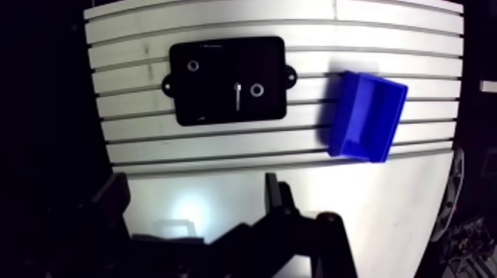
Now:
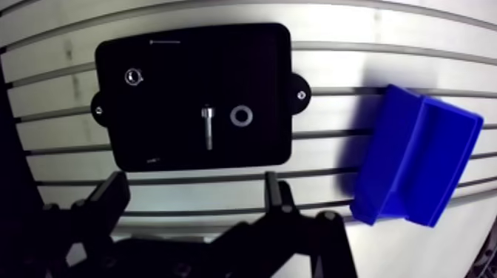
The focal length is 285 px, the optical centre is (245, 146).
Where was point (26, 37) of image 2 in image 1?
[111, 38]
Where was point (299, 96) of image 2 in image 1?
[290, 78]
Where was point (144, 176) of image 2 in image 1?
[194, 130]
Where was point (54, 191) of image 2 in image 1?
[120, 147]
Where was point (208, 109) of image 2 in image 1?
[238, 85]
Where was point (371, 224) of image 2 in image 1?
[339, 154]
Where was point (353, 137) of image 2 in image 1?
[326, 104]
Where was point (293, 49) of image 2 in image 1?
[286, 50]
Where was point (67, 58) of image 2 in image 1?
[145, 53]
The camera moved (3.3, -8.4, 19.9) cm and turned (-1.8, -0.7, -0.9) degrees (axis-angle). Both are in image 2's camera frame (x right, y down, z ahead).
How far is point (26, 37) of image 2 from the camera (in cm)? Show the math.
In image 1: (111, 38)
Lens distortion: too large to triangulate
Depth by eye ~ 25.2 cm
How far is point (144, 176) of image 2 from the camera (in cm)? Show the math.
In image 1: (194, 130)
Lens distortion: too large to triangulate
Depth by eye ~ 33.3 cm
